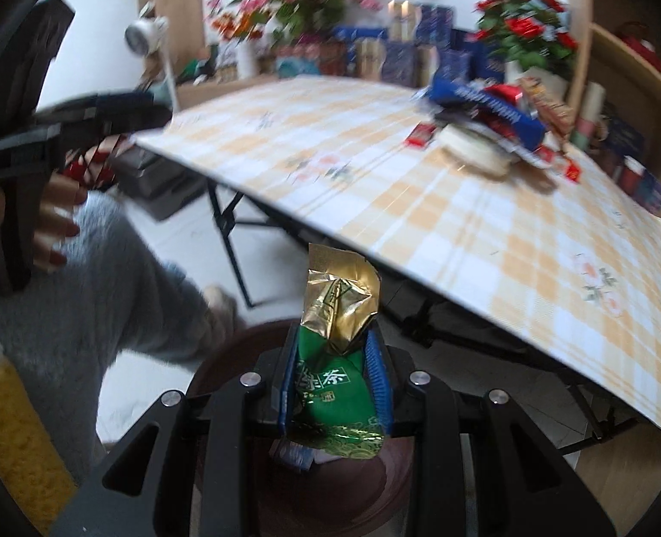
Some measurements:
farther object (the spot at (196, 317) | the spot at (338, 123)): The spot at (196, 317).
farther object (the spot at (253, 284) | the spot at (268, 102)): The spot at (253, 284).
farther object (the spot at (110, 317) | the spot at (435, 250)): The spot at (110, 317).
